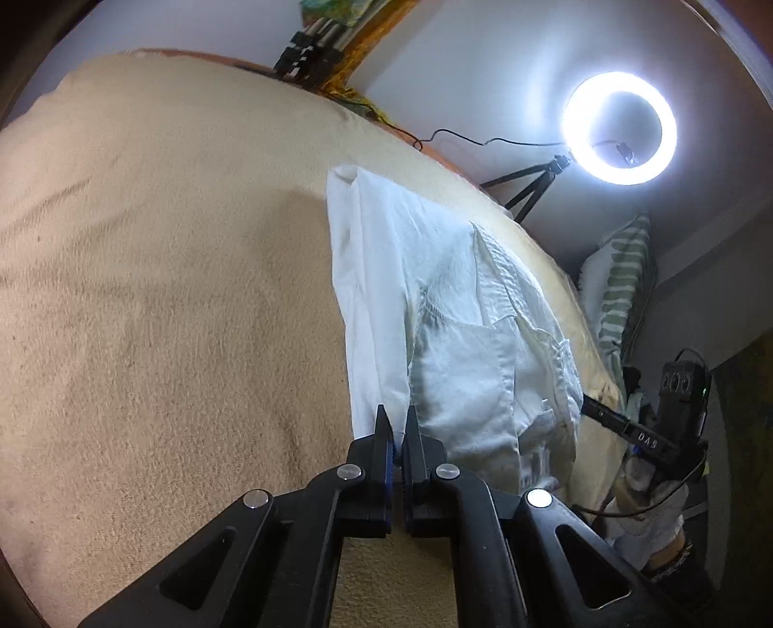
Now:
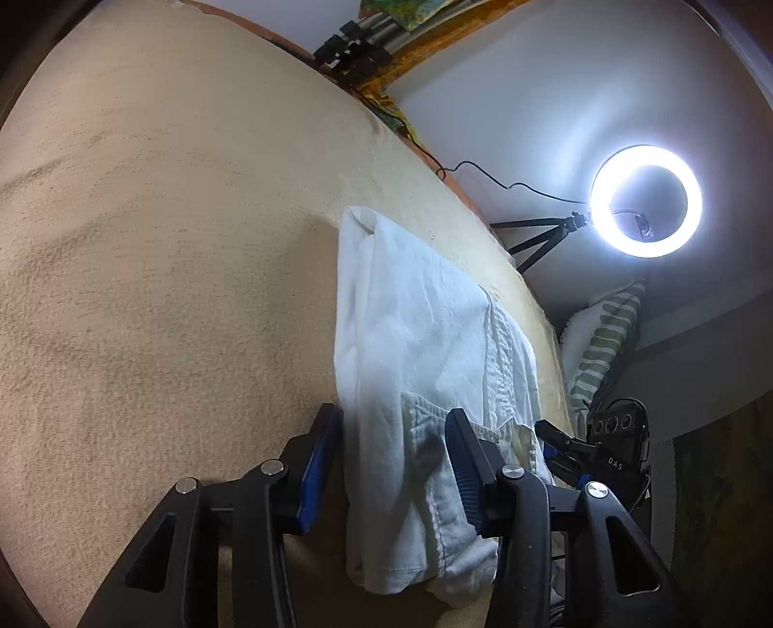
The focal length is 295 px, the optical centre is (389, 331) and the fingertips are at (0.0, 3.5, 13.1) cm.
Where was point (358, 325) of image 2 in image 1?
[354, 250]
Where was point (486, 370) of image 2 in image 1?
[479, 283]
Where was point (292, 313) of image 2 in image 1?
[290, 251]
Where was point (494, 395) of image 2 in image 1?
[495, 303]
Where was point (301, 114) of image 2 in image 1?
[274, 117]
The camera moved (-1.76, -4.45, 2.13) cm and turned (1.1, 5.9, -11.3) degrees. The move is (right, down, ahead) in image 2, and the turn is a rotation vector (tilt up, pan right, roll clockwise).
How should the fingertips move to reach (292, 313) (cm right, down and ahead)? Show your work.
Same point in image 1: (290, 251)
Lens distortion: too large to triangulate
Depth ≈ 12.6 cm
Right of the camera ≈ -4.3 cm
Down from the camera ≈ -0.8 cm
Offset = (right, down, depth) − fingertips = (-4.3, -0.8, 12.6) − (0.0, 3.5, 13.1) = (-4.3, -4.3, -0.5) cm
Would the fingertips close on that exact spot? no
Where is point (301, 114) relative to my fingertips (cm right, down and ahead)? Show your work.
Same point in image 1: (274, 117)
Lens distortion: too large to triangulate
Depth ≈ 17.5 cm
Right of the camera ≈ -6.8 cm
Down from the camera ≈ -16.8 cm
Offset = (right, down, depth) − fingertips = (-6.8, -16.8, 17.5) − (0.0, 3.5, 13.1) = (-6.8, -20.3, 4.4) cm
Would the fingertips close on that exact spot? no
